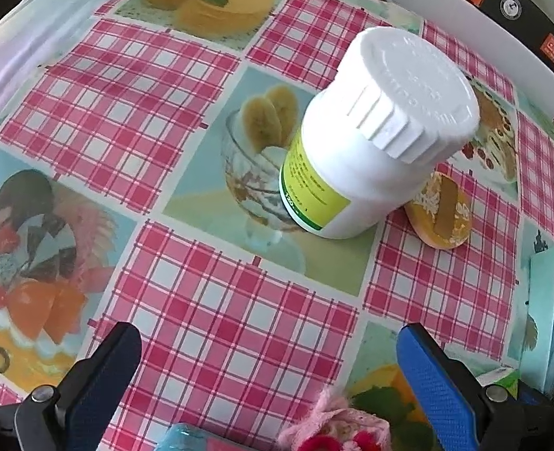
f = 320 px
- Please tell me the depth of point (162, 135) as seen from the camera. Report lengths in millimeters. A rough figure will do. Number only.
= 170
- I'm wondering how far point (530, 347) is from point (162, 135). Report lengths in millimeters. A rough figure will do. Number only.
= 283
- Which one is closer up, point (199, 407) or point (530, 347)?
= point (199, 407)
- Depth to point (305, 235), please. Report lengths in millimeters. A rough figure will do. Number only.
= 172
- camera to point (241, 327) distance pls
Report lengths in millimeters. A rough figure will do. Number only.
= 150
- Please report the distance between the lens and point (102, 58). Report lengths in millimeters. A rough figure will do. Number only.
= 176
